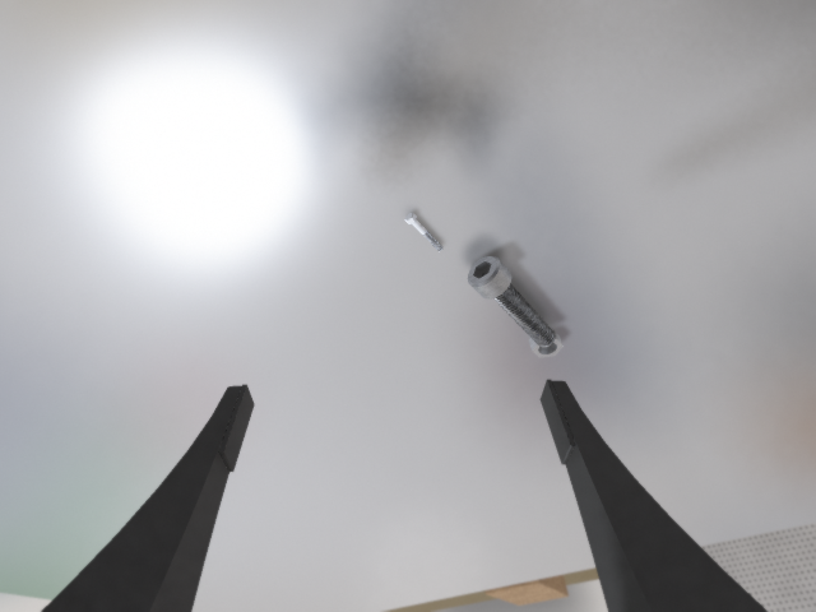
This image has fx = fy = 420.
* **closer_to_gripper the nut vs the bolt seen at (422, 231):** the bolt
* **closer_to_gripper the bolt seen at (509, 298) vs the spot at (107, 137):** the bolt seen at (509, 298)
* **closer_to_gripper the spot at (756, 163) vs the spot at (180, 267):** the spot at (180, 267)
